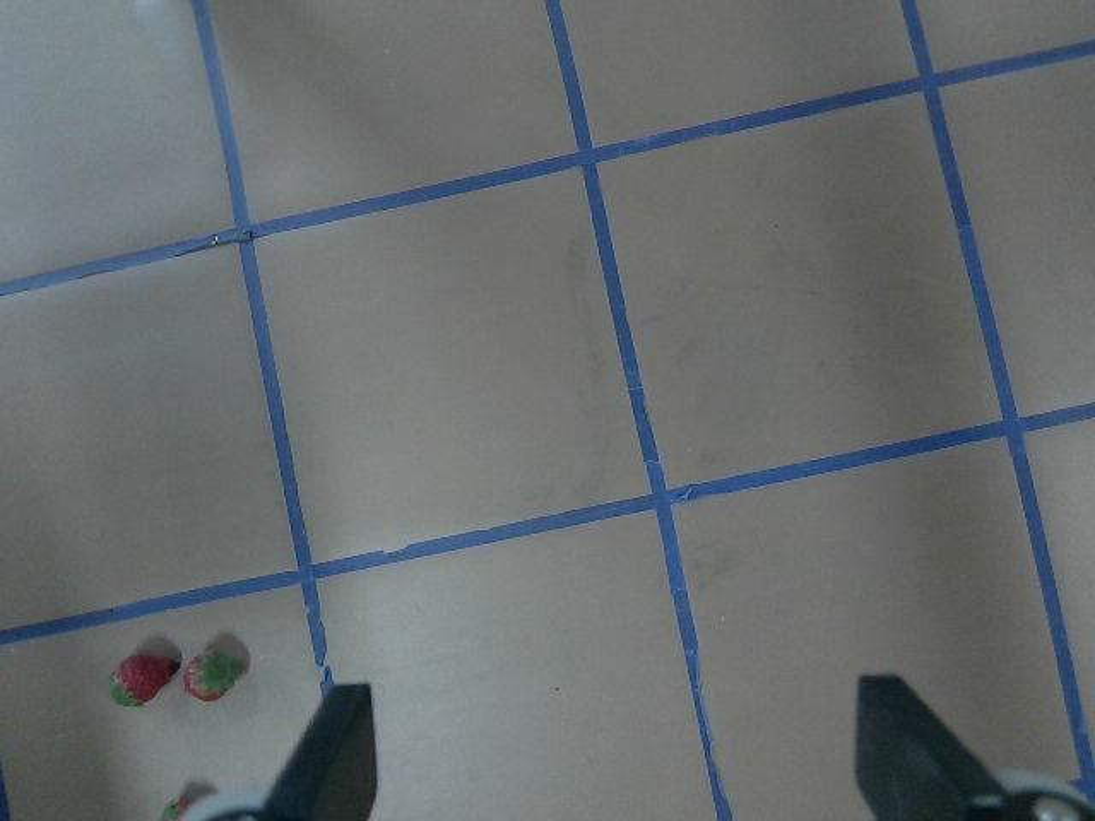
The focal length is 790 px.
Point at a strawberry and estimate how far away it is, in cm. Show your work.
Position in the image: (139, 676)
Edge pixels: (124, 660), (156, 691)
Size in the image = sqrt((156 - 124)^2 + (691 - 660)^2) = 45 px
Physical size ≈ 2.9 cm
Distance = focal length * physical size / size in the image = 790 * 2.9 / 45 = 50.9 cm
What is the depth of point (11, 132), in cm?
55.6
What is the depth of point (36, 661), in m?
0.541
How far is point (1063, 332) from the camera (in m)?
0.525
